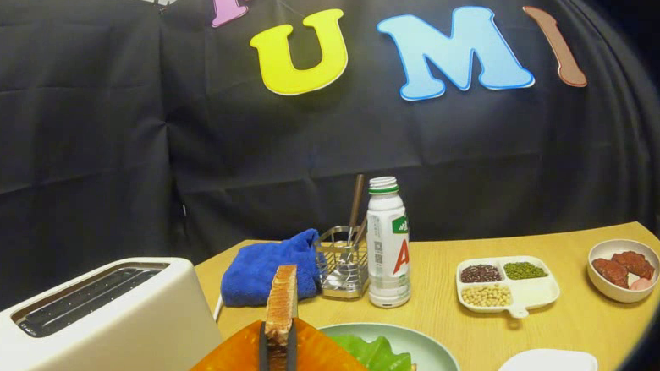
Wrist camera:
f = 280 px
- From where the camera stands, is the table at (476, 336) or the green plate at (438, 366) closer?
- The green plate.
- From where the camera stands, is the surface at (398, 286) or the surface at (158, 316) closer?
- The surface at (158, 316).
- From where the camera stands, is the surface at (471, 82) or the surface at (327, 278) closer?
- The surface at (327, 278).
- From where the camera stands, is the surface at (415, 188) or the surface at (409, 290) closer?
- The surface at (409, 290).
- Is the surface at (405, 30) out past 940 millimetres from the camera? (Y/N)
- N.
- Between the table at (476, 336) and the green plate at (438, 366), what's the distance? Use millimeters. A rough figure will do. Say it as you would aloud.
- Ninety-four millimetres.
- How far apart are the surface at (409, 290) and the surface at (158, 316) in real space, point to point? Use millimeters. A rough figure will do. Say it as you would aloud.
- Three hundred fifty-one millimetres.
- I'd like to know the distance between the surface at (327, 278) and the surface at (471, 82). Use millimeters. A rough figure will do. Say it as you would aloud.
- Six hundred twenty-eight millimetres.
